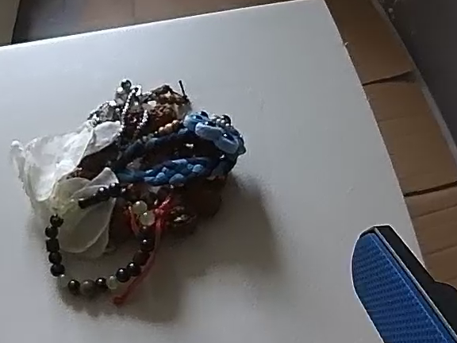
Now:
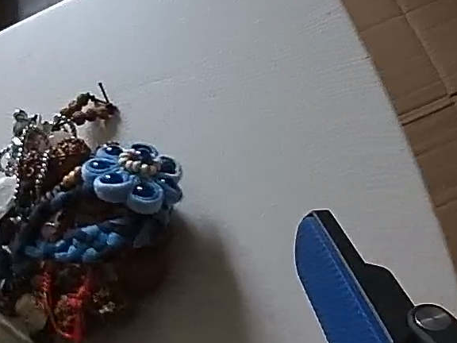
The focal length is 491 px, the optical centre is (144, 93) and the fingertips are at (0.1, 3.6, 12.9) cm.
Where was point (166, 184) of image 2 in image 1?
[239, 140]
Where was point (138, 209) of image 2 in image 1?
[223, 147]
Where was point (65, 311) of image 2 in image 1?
[148, 218]
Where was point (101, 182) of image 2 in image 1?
[202, 125]
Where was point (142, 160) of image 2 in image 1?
[224, 123]
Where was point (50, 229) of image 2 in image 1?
[140, 163]
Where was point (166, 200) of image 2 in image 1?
[238, 148]
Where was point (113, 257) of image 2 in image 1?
[191, 183]
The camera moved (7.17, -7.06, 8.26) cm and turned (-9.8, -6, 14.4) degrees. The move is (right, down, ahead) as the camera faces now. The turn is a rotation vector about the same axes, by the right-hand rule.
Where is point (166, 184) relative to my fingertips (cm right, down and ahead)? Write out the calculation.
Same point in image 1: (239, 140)
Lens distortion: small
Without the rotation = (239, 140) rotated by (9.8, 6, -14.4) degrees = (292, 24)
Shift in y = 24 − 184 = -160 px
Pixels from centre = 24 − 93 = -69 px
Depth = (focal length × move down − pixels from centre × move ahead) ÷ shift = (491 × (-7.06) − (-69) × 8.26) ÷ (-160) = (-3466.46 − (-569.94)) ÷ (-160) = -2896.52 ÷ (-160) = 18.1 cm
Right of the camera = (x − centre x) × depth ÷ focal length = (166 − 144) × 18.1 ÷ 491 = 0.8 cm
Down from the camera = (y − centre y) × depth ÷ focal length = (184 − 93) × 18.1 ÷ 491 = 3.4 cm
From the fingertips = (right, down, depth) − fingertips = (0.8, 3.4, 18.1) − (0.1, 3.6, 12.9) = (0.7, -0.2, 5.2) cm
Between the fingers? no
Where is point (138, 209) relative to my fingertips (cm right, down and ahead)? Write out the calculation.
Same point in image 1: (223, 147)
Lens distortion: small
Without the rotation = (223, 147) rotated by (9.8, 6, -14.4) degrees = (277, 35)
Shift in y = 35 − 209 = -174 px
Pixels from centre = 35 − 93 = -58 px
Depth = (focal length × move down − pixels from centre × move ahead) ÷ shift = (491 × (-7.06) − (-58) × 8.26) ÷ (-174) = (-3466.46 − (-479.08)) ÷ (-174) = -2987.38 ÷ (-174) = 17.2 cm
Right of the camera = (x − centre x) × depth ÷ focal length = (138 − 144) × 17.2 ÷ 491 = -0.2 cm
Down from the camera = (y − centre y) × depth ÷ focal length = (209 − 93) × 17.2 ÷ 491 = 4.1 cm
From the fingertips = (right, down, depth) − fingertips = (-0.2, 4.1, 17.2) − (0.1, 3.6, 12.9) = (-0.3, 0.5, 4.3) cm
Between the fingers? no
